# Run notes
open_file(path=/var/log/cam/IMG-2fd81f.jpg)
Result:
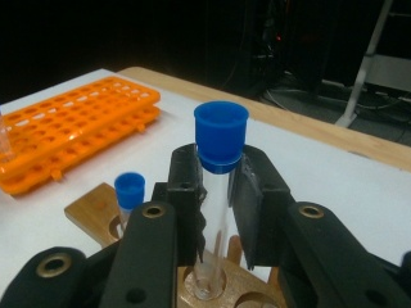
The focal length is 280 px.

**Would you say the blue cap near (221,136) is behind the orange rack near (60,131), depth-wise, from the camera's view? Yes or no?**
No.

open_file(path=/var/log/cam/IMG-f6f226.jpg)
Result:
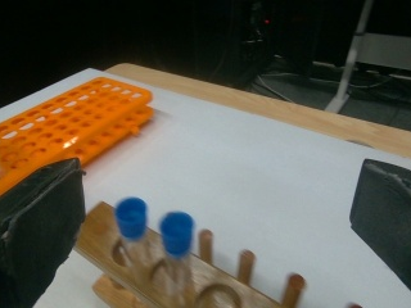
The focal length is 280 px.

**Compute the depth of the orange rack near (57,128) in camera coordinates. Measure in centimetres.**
Approximately 34.0 cm.

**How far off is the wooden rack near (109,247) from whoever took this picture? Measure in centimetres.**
Approximately 16.4 cm.

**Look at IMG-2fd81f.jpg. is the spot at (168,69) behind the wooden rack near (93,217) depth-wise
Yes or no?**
Yes.

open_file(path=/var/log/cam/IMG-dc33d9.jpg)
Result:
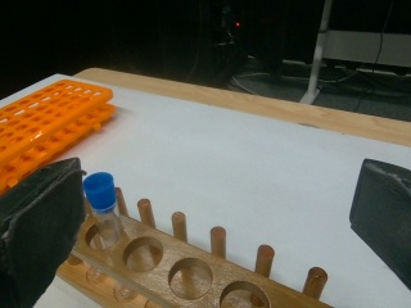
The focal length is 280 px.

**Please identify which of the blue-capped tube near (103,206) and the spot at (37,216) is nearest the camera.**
The spot at (37,216).

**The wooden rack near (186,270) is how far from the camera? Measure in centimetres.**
Approximately 15.7 cm.

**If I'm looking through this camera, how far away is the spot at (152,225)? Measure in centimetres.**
Approximately 21.1 cm.

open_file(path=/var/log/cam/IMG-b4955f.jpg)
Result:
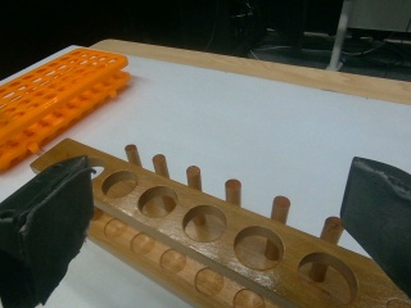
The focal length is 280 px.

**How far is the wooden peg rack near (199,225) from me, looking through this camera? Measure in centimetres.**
Approximately 15.9 cm.

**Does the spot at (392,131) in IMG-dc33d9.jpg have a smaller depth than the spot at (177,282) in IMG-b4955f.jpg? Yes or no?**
No.

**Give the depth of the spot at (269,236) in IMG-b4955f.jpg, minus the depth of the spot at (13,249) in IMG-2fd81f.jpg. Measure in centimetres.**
-11.0 cm.

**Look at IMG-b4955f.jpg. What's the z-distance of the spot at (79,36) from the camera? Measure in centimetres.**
Approximately 135.7 cm.

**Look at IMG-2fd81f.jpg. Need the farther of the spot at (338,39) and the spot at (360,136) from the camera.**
The spot at (338,39).

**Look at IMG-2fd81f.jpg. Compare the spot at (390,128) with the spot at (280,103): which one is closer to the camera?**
The spot at (390,128).

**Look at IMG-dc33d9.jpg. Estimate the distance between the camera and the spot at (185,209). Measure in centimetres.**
Approximately 29.0 cm.

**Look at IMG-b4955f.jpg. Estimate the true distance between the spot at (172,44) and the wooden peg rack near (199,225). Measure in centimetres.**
Approximately 161.8 cm.

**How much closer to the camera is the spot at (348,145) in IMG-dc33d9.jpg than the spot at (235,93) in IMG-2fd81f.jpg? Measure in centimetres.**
133.3 cm.

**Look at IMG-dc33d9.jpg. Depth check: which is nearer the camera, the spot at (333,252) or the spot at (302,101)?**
The spot at (333,252).

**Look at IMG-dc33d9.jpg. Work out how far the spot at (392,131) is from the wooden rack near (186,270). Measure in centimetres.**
Approximately 38.5 cm.

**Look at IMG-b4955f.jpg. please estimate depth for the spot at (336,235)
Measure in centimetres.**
Approximately 14.9 cm.

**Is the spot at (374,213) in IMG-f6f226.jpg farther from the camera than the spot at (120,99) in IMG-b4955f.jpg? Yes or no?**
No.

